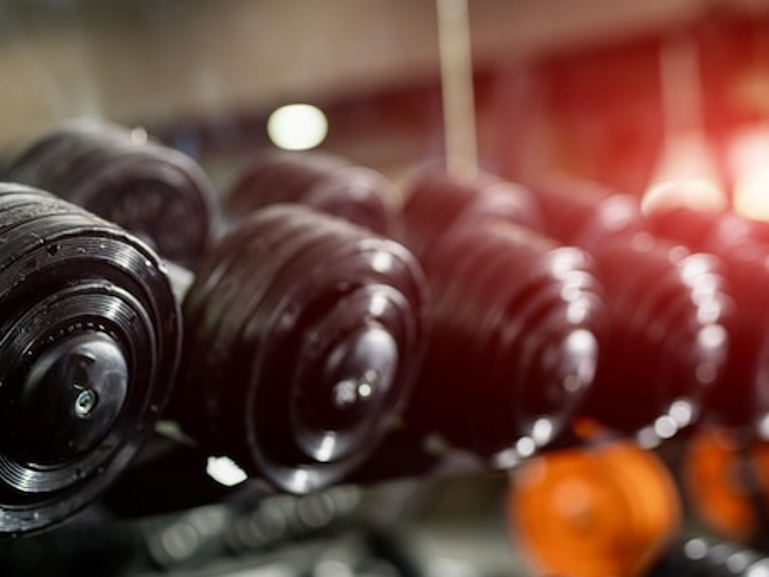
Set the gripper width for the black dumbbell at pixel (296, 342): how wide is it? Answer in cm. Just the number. 17.3
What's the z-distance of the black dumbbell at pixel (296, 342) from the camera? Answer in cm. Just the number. 109.0
